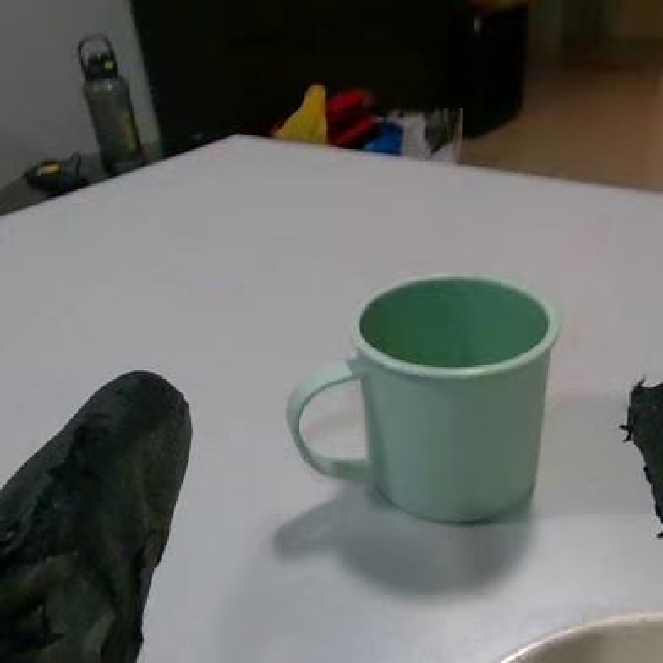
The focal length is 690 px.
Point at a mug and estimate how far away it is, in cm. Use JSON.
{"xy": [484, 403], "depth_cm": 26.0}
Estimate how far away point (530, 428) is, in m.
0.280
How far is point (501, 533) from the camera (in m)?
0.278
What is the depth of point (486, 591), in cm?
25.4
